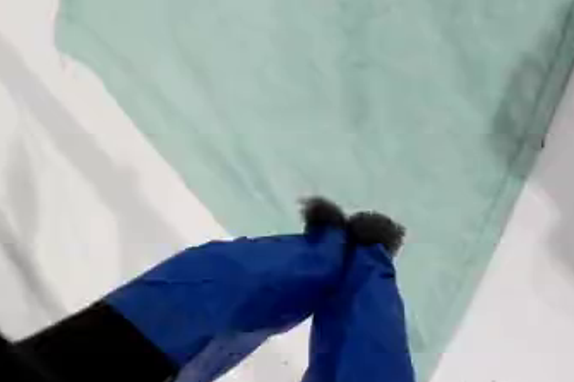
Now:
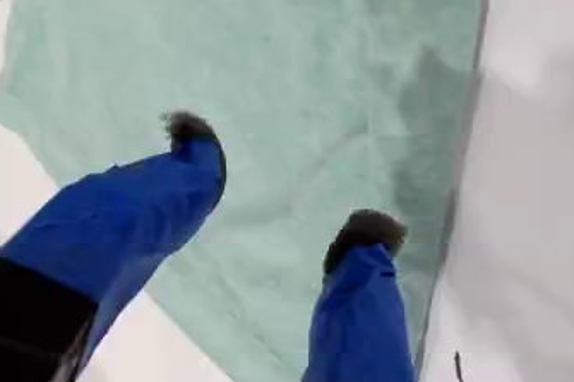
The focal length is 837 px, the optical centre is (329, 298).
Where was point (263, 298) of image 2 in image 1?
[316, 122]
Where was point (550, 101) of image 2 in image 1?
out of view
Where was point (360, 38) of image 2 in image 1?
out of view
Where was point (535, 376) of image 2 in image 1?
out of view
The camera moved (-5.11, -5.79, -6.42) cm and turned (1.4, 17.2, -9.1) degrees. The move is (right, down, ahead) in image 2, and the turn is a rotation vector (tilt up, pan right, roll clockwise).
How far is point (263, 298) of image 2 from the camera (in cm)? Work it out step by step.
Match in image 1: (316, 122)
Lens distortion: small
With the camera's turn undone = (316, 122) rotated by (-1.4, -17.2, 9.1) degrees = (86, 115)
Disparity in y = 115 − 298 = -183 px
Pixels from centre = 115 − 298 = -183 px
Depth = (focal length × move down − pixels from centre × move ahead) / disparity = (837 × (-5.79) − (-183) × (-6.42)) / (-183) = (-4846.23 − 1174.86) / (-183) = -6021.09 / (-183) = 32.9 cm
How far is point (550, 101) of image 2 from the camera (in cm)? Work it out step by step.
Match in image 1: out of view, so can't triangulate
Depth by eye ≈ 24.7 cm
